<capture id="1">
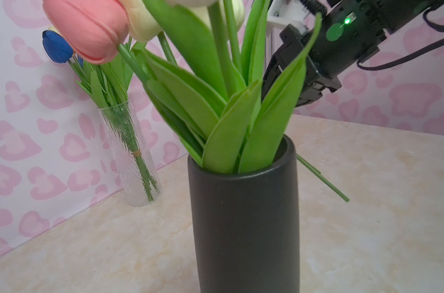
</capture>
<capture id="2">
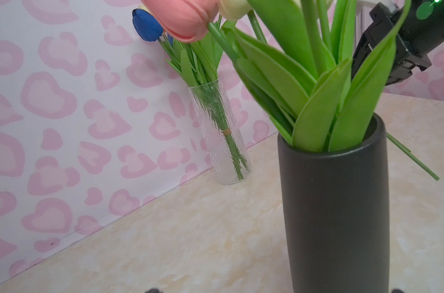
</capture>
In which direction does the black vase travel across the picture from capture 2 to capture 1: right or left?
left
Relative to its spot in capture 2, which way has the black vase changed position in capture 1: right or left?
left
